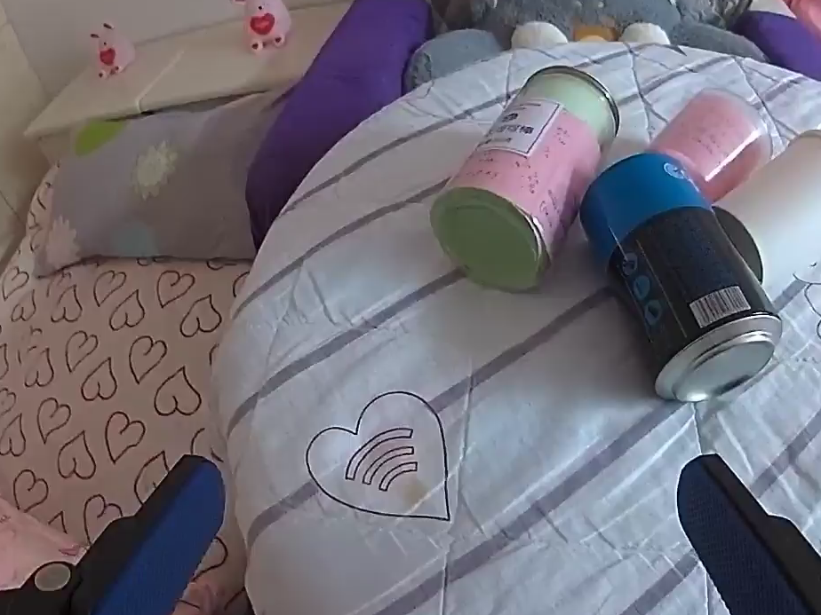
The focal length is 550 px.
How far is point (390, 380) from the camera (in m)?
0.262
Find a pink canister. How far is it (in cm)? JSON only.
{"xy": [506, 212], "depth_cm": 25.0}
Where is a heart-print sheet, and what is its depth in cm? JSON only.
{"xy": [482, 596], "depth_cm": 19.5}
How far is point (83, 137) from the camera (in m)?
1.035
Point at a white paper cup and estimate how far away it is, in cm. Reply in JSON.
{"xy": [807, 204], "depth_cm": 24.0}
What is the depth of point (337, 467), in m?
0.236
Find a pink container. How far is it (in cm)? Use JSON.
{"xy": [718, 136], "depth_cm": 27.8}
